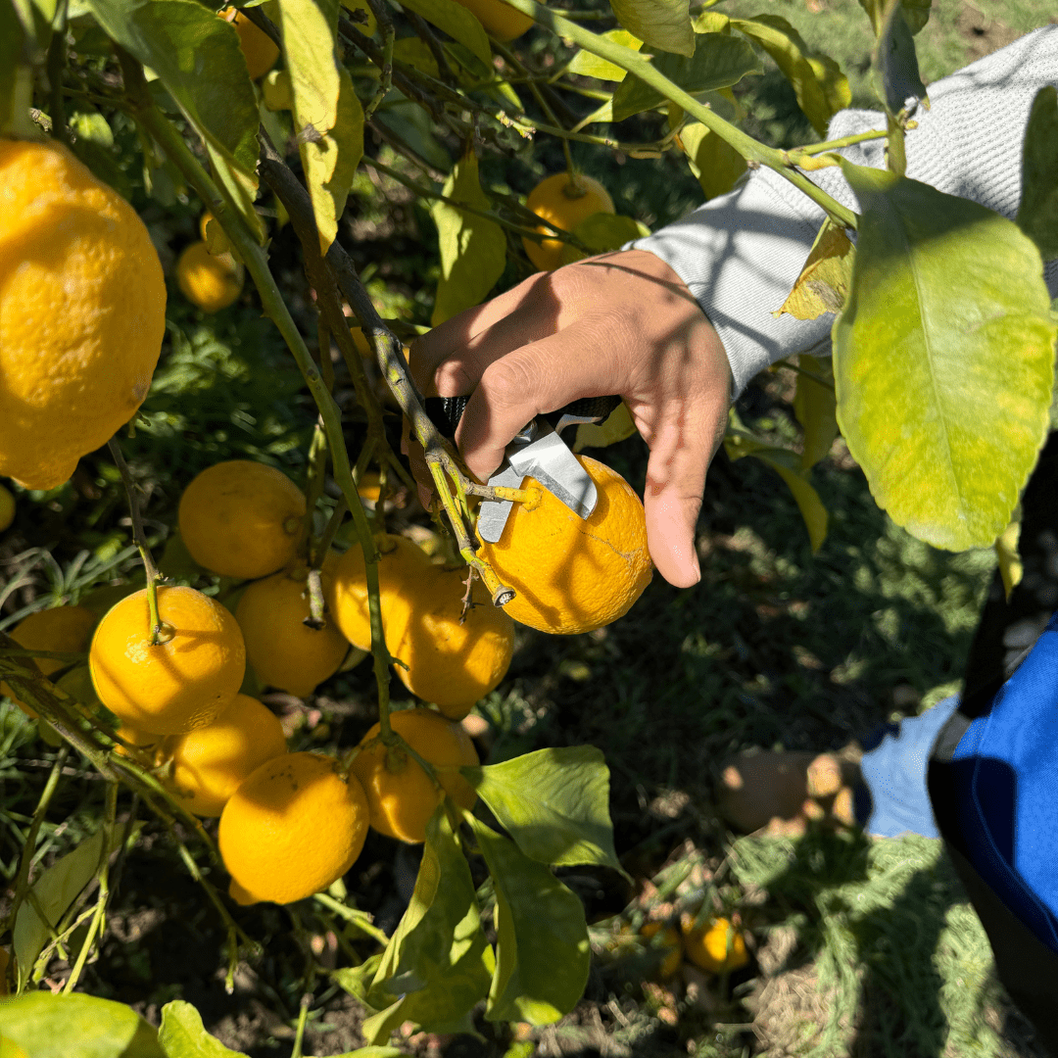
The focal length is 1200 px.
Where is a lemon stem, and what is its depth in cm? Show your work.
Pixel: (141, 545)
Opposite edges: (116, 437), (164, 643)
Apparent size = √((164 − 116)² + (643 − 437)²) = 212 px
Actual size ≈ 7.3 cm
Distance = focal length × actual size / apparent size = 1200 × 7.3 / 212 = 41.3 cm
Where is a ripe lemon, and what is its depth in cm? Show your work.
Pixel: (573, 555)
Opposite edges: (504, 608), (642, 504)
Apparent size = √((642 − 504)² + (608 − 504)²) = 173 px
Actual size ≈ 6.0 cm
Distance = focal length × actual size / apparent size = 1200 × 6.0 / 173 = 41.6 cm
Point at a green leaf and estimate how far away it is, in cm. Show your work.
Pixel: (434, 944)
Opposite edges: (421, 1026), (442, 805)
Apparent size = √((442 − 421)² + (1026 − 805)²) = 222 px
Actual size ≈ 8.3 cm
Distance = focal length × actual size / apparent size = 1200 × 8.3 / 222 = 44.9 cm
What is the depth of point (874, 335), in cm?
29.9
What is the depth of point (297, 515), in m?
0.50
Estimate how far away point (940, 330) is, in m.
0.30
